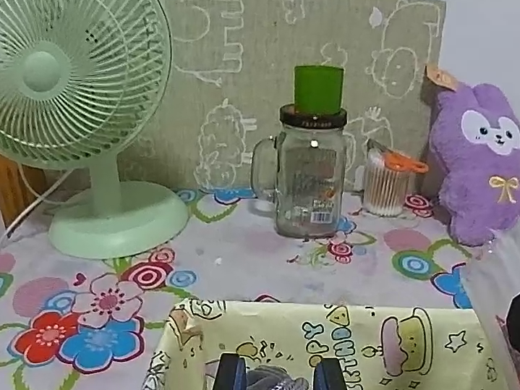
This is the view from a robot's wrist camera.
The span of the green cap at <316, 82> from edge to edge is 4.8 cm.
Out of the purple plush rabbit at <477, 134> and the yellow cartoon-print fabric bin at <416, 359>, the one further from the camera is the purple plush rabbit.
